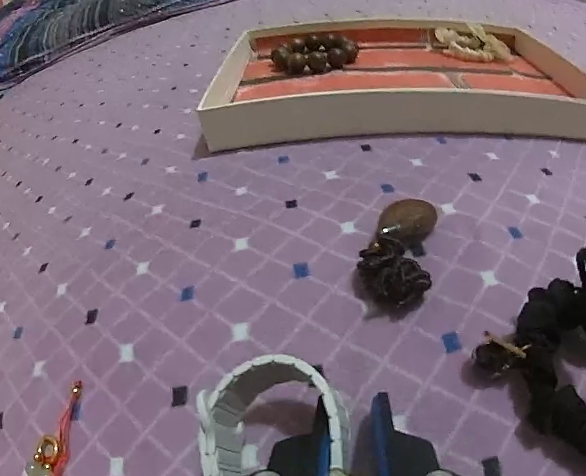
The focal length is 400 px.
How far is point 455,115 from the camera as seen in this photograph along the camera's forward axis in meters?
0.251

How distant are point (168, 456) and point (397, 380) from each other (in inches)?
3.48

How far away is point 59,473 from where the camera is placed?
0.393 feet

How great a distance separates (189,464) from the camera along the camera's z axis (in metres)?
0.120

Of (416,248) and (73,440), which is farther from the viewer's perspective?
(416,248)

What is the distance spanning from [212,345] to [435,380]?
3.48 inches

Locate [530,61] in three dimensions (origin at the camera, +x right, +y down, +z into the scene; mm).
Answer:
(265, -223, 377)

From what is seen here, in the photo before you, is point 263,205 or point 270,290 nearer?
point 270,290

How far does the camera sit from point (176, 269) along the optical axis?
0.193 metres

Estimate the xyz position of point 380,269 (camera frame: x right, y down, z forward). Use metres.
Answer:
(0.035, 0.012, 0.154)

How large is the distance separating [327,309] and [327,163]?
11.3 cm

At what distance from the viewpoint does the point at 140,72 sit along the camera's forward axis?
519 millimetres

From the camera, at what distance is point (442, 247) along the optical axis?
17.5cm

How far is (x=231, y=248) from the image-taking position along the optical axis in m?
0.197

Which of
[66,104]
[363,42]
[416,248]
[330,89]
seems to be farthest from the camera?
[66,104]

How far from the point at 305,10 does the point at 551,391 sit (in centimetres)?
73.0

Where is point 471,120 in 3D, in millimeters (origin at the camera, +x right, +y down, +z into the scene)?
(121, -87, 252)

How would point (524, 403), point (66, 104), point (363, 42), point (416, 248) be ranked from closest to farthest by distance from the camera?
1. point (524, 403)
2. point (416, 248)
3. point (363, 42)
4. point (66, 104)

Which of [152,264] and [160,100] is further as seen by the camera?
[160,100]

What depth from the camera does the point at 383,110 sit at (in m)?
0.253

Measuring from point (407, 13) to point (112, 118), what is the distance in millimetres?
473

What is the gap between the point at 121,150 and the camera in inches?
12.67
